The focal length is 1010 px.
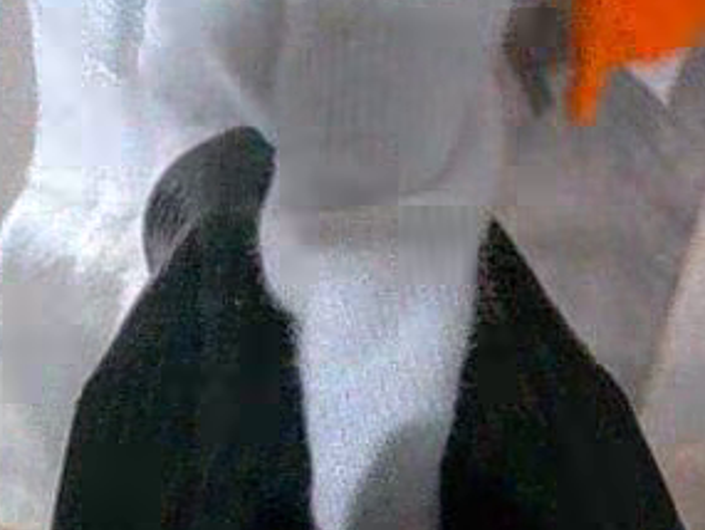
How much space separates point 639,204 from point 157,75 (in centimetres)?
84.8

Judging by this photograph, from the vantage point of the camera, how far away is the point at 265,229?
0.216 feet

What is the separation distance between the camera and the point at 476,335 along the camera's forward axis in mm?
64

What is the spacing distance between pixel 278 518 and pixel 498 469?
1.3 centimetres

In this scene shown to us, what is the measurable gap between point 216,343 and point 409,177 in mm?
16

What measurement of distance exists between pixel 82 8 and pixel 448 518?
0.061 metres

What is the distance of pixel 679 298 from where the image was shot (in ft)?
2.834

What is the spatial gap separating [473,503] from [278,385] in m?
0.013

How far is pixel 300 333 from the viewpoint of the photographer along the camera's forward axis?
2.45 inches

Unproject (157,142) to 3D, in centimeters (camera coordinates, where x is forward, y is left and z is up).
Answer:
(10.2, 2.0, 1.3)

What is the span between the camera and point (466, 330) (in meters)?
0.064

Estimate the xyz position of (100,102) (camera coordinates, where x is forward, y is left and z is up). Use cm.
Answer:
(10.6, 2.7, 1.8)

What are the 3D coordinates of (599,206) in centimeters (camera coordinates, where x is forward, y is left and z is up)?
(89.3, -21.2, 5.2)

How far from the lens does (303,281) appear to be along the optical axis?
0.206ft

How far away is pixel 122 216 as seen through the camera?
0.118 m

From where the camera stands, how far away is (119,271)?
0.406 ft

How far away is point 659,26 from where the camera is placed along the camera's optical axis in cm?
85.0

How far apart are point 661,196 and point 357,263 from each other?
885 millimetres
